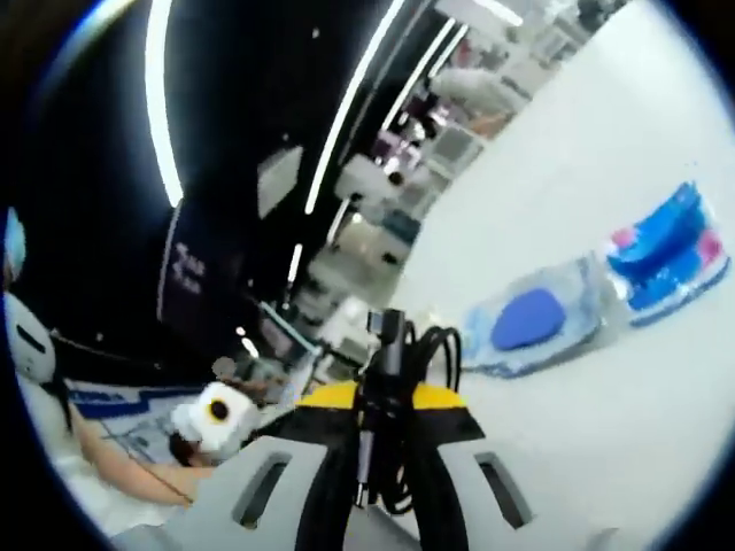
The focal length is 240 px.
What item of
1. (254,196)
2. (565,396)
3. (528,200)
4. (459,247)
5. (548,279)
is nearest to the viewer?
(565,396)

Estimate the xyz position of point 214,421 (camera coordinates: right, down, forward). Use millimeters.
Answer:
(-159, 140, 162)

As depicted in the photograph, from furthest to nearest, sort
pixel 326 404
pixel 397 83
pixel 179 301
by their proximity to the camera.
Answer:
pixel 397 83
pixel 179 301
pixel 326 404

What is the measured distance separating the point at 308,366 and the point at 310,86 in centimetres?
341.4

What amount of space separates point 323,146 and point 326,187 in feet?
3.998

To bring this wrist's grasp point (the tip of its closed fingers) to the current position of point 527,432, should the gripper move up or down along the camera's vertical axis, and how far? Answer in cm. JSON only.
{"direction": "down", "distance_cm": 9.5}

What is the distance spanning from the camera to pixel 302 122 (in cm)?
295.4

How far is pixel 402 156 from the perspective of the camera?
325.8cm

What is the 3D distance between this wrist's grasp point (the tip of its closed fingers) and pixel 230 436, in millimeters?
185

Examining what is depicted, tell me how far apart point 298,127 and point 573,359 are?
3844 mm

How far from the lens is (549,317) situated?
0.216 m

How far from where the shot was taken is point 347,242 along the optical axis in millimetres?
5294

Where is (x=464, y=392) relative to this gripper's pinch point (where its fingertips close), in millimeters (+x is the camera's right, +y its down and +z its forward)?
(103, 102, 162)

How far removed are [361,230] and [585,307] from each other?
16.592 feet

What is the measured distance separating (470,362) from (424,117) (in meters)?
3.458

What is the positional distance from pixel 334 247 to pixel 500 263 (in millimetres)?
5213

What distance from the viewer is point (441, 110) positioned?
2622 mm

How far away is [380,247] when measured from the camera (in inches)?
201.34

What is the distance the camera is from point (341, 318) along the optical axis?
2202mm

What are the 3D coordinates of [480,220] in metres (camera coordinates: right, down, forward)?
(0.254, -0.139, 0.571)

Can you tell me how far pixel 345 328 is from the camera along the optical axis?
2.168 metres

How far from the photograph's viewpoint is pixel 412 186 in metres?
2.712

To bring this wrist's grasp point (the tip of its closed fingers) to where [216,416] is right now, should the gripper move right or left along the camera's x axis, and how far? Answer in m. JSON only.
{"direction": "left", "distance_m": 0.169}

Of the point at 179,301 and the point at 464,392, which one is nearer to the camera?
the point at 464,392

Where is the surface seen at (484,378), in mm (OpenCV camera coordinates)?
(133, 132, 274)

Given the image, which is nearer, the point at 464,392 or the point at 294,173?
the point at 464,392
